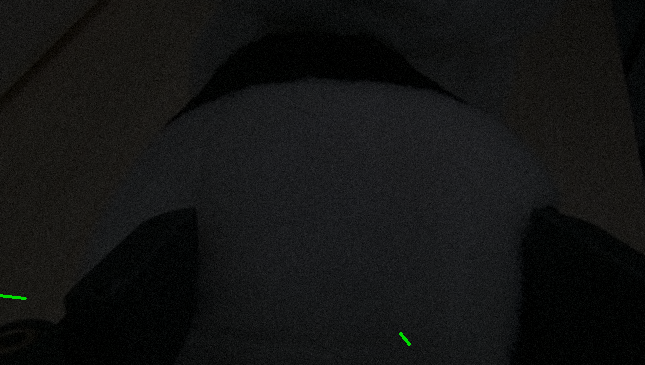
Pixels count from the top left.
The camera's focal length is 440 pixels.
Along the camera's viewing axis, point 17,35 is 284 millimeters out.
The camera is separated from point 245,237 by 91 millimeters.
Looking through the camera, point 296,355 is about 86 millimeters away.
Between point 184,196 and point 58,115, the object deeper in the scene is point 58,115.
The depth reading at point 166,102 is 283 millimeters.
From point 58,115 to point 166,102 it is 72 millimeters.
